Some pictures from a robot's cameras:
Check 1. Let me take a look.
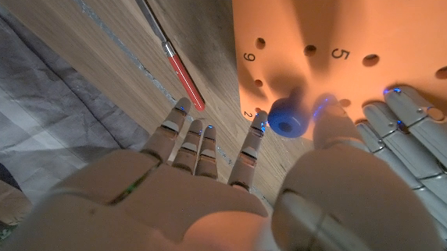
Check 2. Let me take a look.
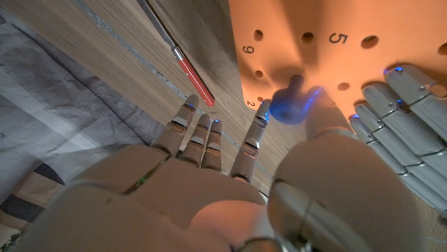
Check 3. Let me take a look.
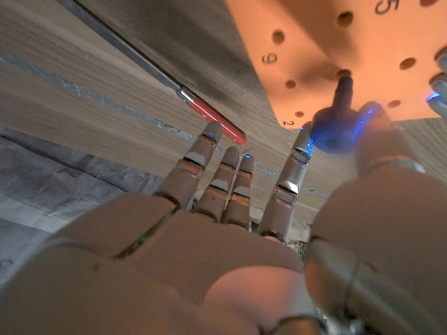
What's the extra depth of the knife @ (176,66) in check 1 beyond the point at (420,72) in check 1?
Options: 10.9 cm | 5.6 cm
10.9 cm
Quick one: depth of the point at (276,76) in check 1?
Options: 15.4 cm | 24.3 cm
15.4 cm
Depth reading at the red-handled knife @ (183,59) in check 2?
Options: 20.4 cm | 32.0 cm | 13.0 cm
20.4 cm
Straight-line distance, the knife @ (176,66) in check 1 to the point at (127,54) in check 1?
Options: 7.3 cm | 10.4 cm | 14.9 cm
10.4 cm
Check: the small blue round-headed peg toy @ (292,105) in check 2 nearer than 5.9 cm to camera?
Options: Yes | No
No
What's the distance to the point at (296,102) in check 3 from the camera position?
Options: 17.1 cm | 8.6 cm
17.1 cm
